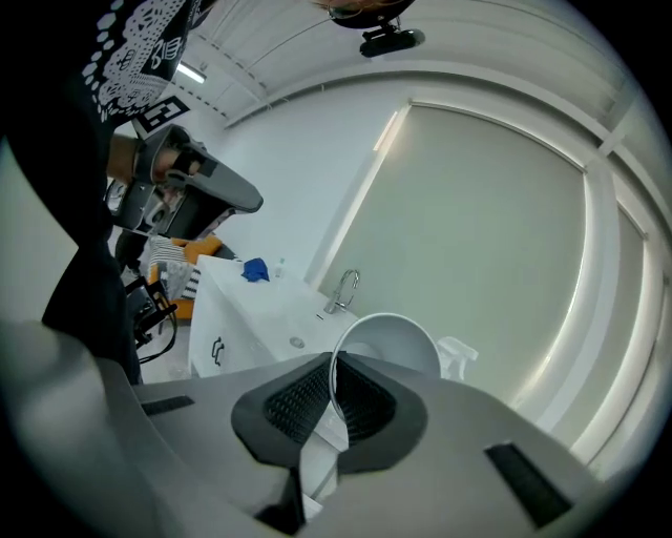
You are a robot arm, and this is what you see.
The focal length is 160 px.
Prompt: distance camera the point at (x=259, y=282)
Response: 0.756m

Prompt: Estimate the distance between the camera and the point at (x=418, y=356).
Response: 0.114m

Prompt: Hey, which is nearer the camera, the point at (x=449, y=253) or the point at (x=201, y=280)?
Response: the point at (x=201, y=280)

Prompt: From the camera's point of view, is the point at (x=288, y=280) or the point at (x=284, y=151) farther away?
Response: the point at (x=284, y=151)

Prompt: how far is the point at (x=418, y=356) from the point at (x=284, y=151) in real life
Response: 1.769m

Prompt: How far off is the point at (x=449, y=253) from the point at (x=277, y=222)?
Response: 1.157m

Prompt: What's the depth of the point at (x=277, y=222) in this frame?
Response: 1.116m

